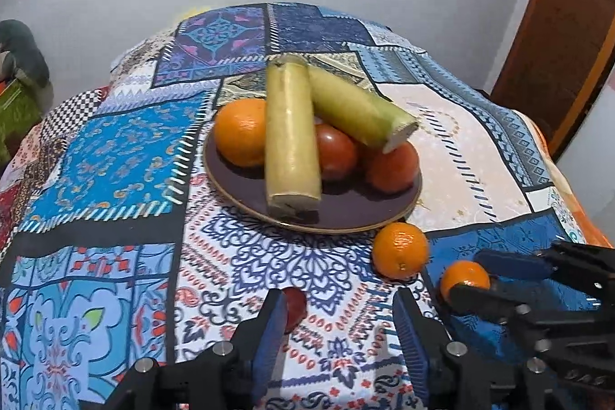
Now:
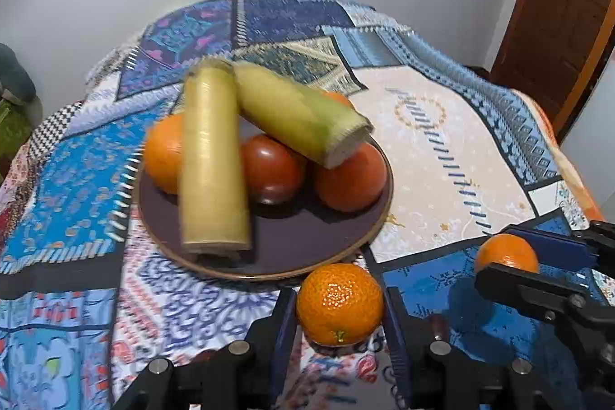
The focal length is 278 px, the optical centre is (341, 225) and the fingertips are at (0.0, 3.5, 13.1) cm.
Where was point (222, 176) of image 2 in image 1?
[304, 146]
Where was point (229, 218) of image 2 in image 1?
[310, 178]
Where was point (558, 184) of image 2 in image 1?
[550, 188]
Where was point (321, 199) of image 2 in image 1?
[368, 181]
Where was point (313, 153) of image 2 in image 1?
[373, 141]
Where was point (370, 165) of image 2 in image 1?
[410, 157]
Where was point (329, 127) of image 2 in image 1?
[391, 120]
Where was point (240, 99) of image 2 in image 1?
[310, 92]
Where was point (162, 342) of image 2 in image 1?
[231, 287]
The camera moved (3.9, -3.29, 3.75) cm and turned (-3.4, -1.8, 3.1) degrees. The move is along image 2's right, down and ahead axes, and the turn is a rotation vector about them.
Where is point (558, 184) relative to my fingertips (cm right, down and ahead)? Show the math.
Match in image 1: (550, 188)
Lens distortion: too large to triangulate
Depth by eye ≈ 22.7 cm
Right of the camera ≈ 23.2 cm
Down from the camera ≈ -4.4 cm
From the fingertips = (right, down, depth) - fingertips = (23.2, -4.4, 22.7) - (0.0, 3.5, 13.1) = (23.2, -7.9, 9.6) cm
Between the fingers? no
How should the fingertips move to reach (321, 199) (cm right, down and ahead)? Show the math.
Match in image 1: (368, 181)
Lens distortion: small
With the camera's turn undone = (368, 181) rotated by (3.4, 1.8, -3.1) degrees = (374, 162)
Parallax in x = 374 - 321 = 53 px
Pixels from centre = 374 - 341 = 33 px
Depth = (focal length × move right - pixels from centre × move ahead) / parallax = (278 × 3.9 - 33 × 3.75) / 53 = (1084.2 - 123.75) / 53 = 960.45 / 53 = 18.1 cm
Right of the camera = (x - centre x) × depth / focal length = (321 - 341) × 18.1 / 278 = -1.3 cm
Down from the camera = (y - centre y) × depth / focal length = (199 - 225) × 18.1 / 278 = -1.7 cm
From the fingertips = (right, down, depth) - fingertips = (-1.3, -1.7, 18.1) - (0.0, 3.5, 13.1) = (-1.3, -5.2, 5.0) cm
Between the fingers? no
